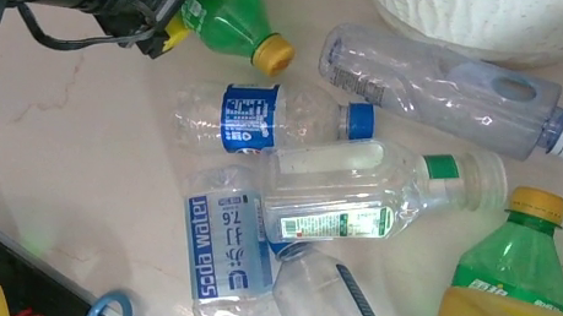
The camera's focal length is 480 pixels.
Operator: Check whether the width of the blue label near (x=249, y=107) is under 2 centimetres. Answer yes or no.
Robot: no
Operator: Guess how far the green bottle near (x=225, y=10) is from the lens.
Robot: about 36.9 centimetres
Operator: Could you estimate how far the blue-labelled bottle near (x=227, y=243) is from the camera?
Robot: about 35.3 centimetres
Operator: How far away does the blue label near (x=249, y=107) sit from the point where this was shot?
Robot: about 36.6 centimetres
